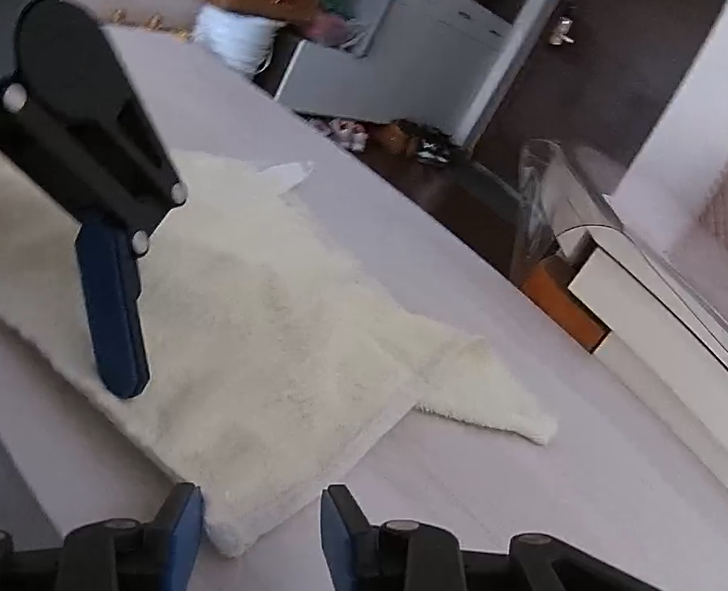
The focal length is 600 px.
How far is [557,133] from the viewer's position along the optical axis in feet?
10.714

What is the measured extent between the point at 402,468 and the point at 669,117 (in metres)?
1.784

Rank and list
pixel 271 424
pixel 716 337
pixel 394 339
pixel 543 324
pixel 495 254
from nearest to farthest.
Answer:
pixel 271 424 < pixel 394 339 < pixel 716 337 < pixel 543 324 < pixel 495 254

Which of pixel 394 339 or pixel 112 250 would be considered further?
pixel 394 339

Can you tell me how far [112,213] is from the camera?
0.557 ft

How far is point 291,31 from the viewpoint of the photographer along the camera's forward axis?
2176mm

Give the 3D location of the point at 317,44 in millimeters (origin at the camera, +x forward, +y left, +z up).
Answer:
(2231, 150, 990)

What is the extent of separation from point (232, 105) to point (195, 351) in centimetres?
32.6

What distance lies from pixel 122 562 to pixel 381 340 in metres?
0.210

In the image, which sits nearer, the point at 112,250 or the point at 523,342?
the point at 112,250

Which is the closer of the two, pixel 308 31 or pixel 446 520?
pixel 446 520

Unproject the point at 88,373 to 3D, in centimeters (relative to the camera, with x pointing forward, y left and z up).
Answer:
(18.6, 9.1, -2.5)

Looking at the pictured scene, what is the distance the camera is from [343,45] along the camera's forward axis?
2340mm

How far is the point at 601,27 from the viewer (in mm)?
2997

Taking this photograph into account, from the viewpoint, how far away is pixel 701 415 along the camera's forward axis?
38.7cm

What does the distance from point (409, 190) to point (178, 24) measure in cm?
120.3

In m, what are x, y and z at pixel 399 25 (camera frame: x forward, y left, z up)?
(2.484, -0.193, 1.189)

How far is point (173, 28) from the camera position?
1.998 metres

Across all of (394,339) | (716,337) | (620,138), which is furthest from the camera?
(620,138)

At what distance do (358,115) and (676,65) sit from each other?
1786 mm

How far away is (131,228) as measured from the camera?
0.576 ft

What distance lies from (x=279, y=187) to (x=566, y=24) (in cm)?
335.0

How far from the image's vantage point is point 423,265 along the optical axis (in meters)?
0.401
